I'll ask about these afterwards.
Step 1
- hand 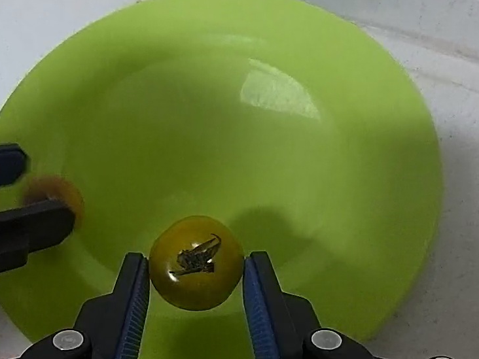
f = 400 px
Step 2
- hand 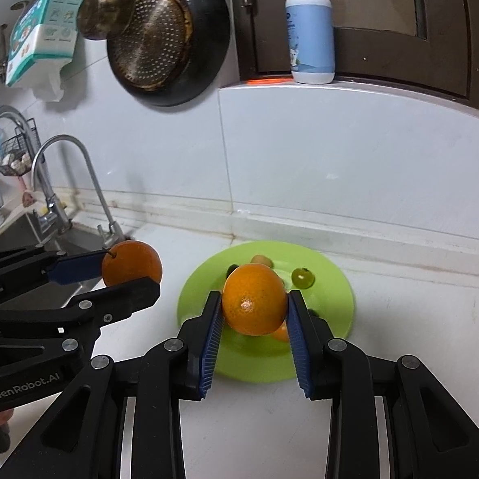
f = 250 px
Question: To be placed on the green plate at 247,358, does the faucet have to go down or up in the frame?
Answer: down

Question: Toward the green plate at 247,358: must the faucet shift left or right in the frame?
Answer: right

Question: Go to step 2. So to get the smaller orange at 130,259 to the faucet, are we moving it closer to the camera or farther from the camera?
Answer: farther

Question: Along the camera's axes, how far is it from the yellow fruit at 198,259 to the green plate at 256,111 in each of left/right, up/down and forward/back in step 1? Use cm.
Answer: right by 2.9, up by 5.1 and forward by 8.7

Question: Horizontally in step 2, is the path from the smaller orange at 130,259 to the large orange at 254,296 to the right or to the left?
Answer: right

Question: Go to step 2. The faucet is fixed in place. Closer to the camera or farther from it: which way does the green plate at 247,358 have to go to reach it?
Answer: farther

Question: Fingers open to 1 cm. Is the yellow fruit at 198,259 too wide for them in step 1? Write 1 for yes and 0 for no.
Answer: 1

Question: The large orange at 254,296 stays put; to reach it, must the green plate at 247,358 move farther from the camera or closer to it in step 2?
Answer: closer

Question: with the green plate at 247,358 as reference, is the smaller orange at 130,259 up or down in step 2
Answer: up

